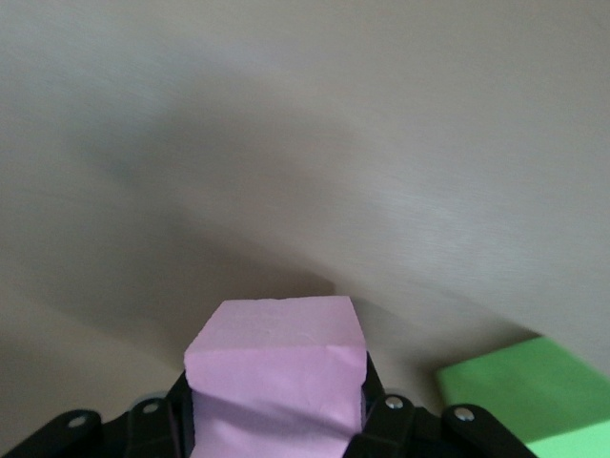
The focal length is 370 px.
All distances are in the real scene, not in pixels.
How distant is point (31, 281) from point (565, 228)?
0.283 metres

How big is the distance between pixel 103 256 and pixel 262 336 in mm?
113

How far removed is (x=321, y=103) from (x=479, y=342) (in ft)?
0.498

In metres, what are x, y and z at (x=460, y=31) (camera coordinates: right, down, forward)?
(0.074, -0.096, 0.177)

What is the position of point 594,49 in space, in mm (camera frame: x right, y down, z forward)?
(139, -88, 178)

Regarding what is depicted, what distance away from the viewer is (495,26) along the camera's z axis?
6.94 inches

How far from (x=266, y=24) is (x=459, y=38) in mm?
94

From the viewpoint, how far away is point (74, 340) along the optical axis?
19.9cm

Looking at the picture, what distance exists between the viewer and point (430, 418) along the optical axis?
0.372 ft

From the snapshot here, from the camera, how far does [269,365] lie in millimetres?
122

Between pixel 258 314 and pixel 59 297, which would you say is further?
pixel 59 297

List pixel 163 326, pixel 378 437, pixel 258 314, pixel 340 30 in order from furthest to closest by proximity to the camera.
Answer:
pixel 163 326 → pixel 340 30 → pixel 258 314 → pixel 378 437

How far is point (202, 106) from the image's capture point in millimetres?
182

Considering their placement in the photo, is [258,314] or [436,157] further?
[436,157]

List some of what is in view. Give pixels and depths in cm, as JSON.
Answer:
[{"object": "green block", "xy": [519, 401], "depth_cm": 16.1}, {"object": "pink block", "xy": [276, 367], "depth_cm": 12.2}]

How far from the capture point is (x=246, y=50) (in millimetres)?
178

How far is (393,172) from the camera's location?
186mm

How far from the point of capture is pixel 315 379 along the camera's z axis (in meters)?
0.123
